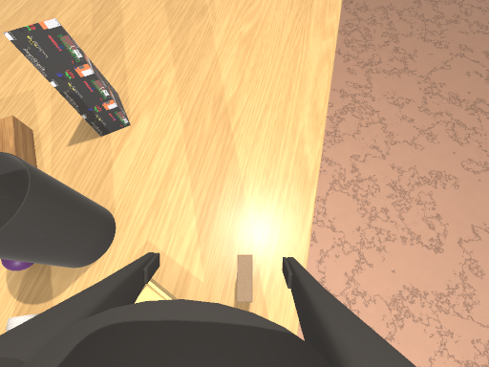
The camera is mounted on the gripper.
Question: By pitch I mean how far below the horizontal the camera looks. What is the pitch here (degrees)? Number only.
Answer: 66

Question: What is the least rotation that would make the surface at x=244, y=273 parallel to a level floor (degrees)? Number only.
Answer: 0

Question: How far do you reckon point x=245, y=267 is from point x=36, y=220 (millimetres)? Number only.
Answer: 214

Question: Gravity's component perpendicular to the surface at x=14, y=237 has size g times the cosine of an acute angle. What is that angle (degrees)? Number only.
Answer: 90

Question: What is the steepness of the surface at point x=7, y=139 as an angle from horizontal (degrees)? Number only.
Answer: 0

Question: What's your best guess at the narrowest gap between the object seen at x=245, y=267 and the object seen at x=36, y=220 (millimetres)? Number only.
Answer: 199

